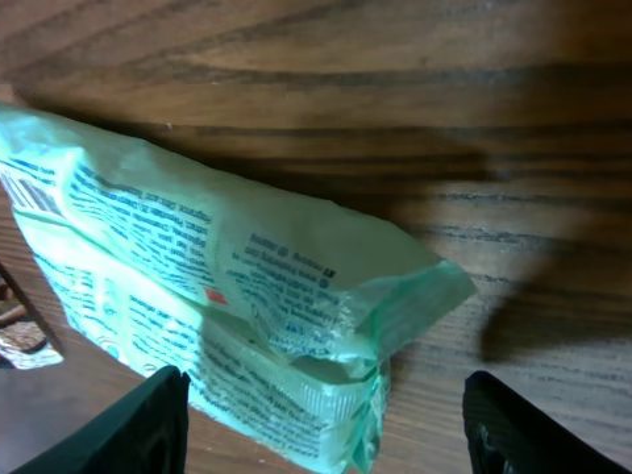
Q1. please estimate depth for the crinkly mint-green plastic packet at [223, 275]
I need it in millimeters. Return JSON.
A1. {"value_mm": 84}

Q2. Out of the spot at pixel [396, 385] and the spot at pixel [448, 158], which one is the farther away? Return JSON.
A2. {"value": "spot at pixel [396, 385]"}

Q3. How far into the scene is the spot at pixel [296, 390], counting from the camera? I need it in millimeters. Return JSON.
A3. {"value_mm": 88}

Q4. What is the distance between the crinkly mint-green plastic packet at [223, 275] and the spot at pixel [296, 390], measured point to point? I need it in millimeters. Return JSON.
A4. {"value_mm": 28}

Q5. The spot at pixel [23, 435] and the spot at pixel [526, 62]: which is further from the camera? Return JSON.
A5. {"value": "spot at pixel [23, 435]"}

